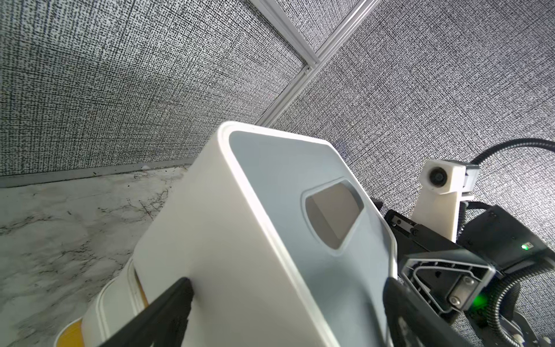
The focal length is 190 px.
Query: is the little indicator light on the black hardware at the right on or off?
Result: It's on, glowing green.
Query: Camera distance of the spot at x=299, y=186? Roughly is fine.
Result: 11 cm
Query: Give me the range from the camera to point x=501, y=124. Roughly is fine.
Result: 50 cm
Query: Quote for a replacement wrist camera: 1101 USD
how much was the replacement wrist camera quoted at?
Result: 1101 USD
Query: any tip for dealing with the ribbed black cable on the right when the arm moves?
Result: Leave it some slack and don't snag or bend it sharply.
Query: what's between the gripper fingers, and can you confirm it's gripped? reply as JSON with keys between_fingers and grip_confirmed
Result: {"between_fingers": "white box-like object with a grey panel", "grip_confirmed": false}
